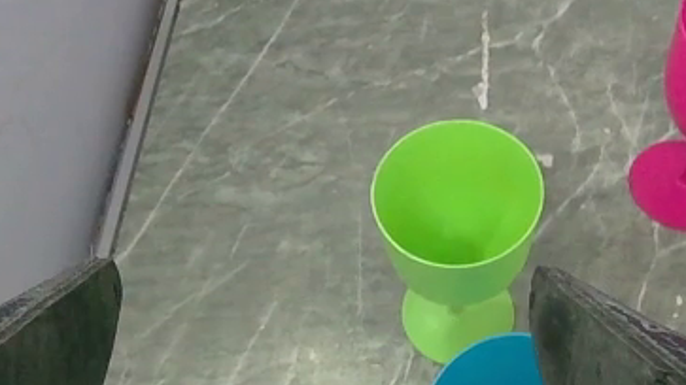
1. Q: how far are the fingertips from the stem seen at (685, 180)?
44.4 centimetres.
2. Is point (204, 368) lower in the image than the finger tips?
Yes.
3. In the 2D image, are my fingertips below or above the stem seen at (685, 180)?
Below.
